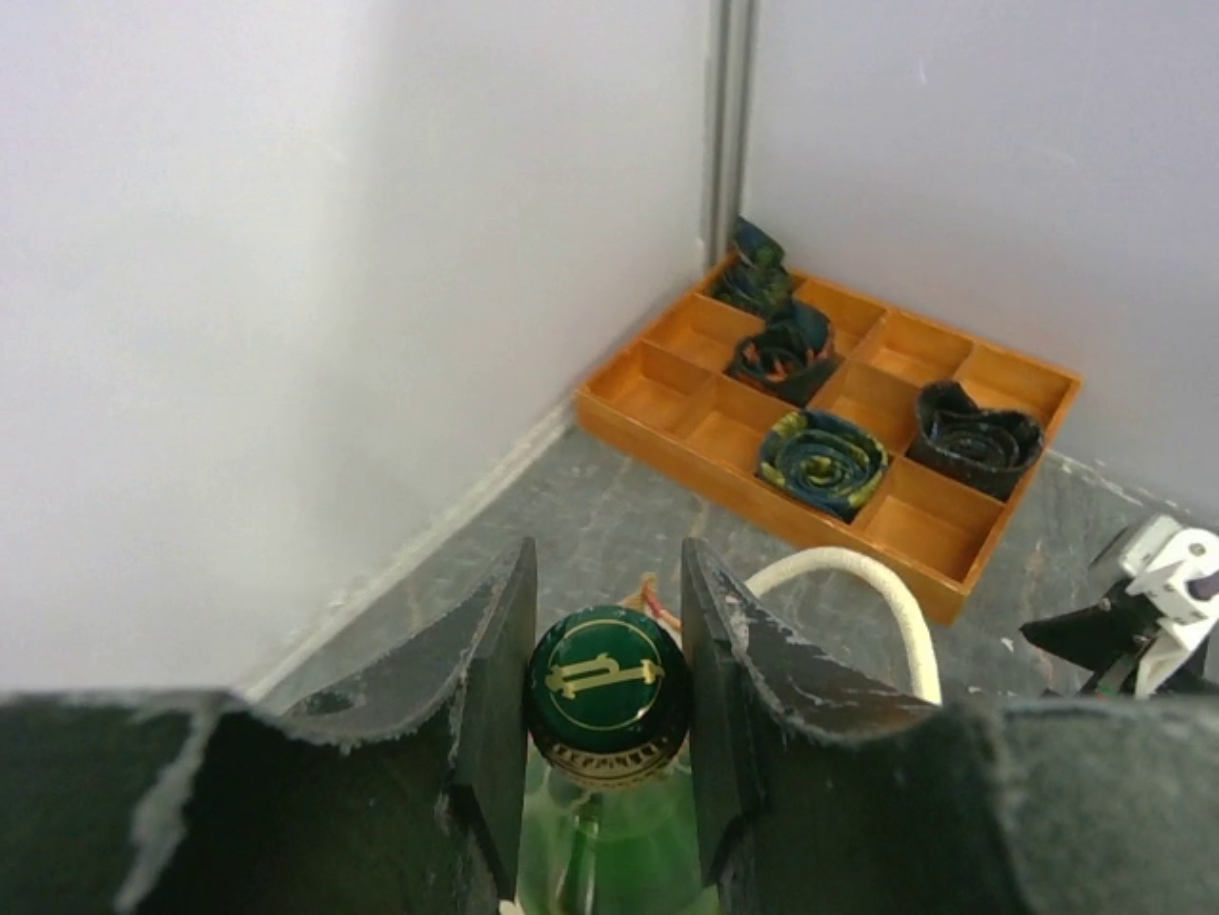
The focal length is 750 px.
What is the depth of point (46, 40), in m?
0.28
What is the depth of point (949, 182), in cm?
59.8
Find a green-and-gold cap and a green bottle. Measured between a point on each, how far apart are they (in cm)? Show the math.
Green-and-gold cap: at (606, 685), depth: about 11.5 cm
Green bottle: at (602, 723), depth: about 11.2 cm
Offset in the image plane: about 0.5 cm
Depth offset = 11.5 - 11.2 = 0.3 cm
Straight-line distance = sqrt(offset in the image plane^2 + depth offset^2) = sqrt(0.5^2 + 0.3^2) = 0.6 cm
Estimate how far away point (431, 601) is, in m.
0.56
